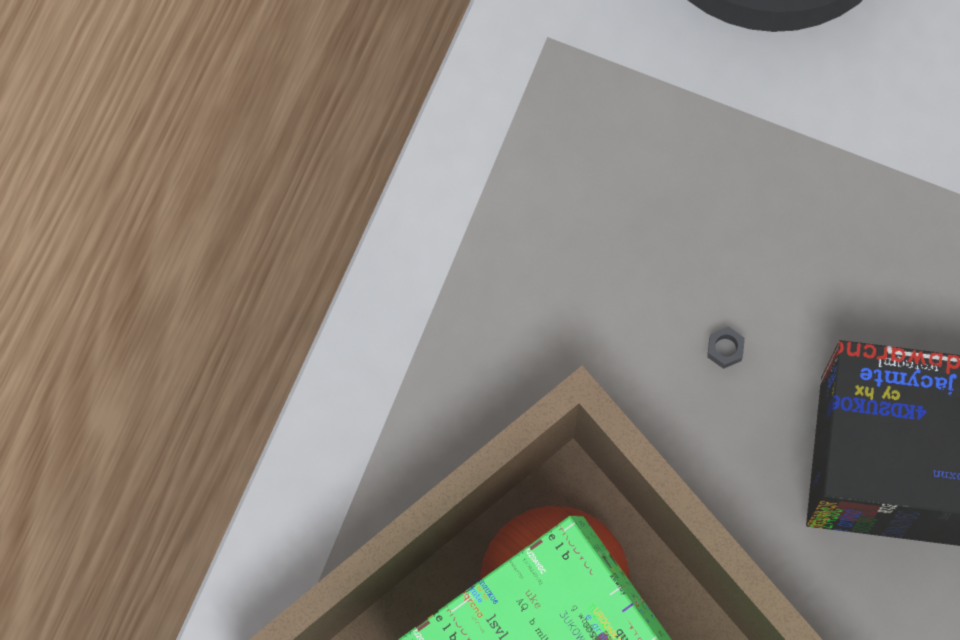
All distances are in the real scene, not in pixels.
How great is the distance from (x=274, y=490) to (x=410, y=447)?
0.066 m

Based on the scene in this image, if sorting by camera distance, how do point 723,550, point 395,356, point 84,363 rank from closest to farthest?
point 723,550
point 395,356
point 84,363

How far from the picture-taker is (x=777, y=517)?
4.548 feet

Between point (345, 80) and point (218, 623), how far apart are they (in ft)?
3.025

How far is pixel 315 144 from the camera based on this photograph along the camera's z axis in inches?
87.62

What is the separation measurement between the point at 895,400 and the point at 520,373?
0.182 m

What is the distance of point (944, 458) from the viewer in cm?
132.0

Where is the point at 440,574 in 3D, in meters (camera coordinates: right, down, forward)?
(-0.018, 0.116, 1.376)

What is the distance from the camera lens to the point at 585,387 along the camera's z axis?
52.13 inches

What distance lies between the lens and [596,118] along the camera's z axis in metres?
1.434

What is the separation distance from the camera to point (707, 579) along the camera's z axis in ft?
4.438

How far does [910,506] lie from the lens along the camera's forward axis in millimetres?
1314

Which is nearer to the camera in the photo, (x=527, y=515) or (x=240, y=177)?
(x=527, y=515)

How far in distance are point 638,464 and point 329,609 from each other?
0.149m

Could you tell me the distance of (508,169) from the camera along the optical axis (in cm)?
142.8

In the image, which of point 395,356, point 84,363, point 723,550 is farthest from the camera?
point 84,363

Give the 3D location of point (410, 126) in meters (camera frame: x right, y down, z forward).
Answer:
(-0.052, -0.143, 2.229)

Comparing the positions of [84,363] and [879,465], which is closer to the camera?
[879,465]

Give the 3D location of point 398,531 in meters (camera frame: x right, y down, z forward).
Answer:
(-0.035, 0.092, 1.307)

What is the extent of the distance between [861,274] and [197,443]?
85.2 centimetres

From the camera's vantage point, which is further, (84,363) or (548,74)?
(84,363)

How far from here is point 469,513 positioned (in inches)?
53.39

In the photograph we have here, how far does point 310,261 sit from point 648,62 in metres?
0.792
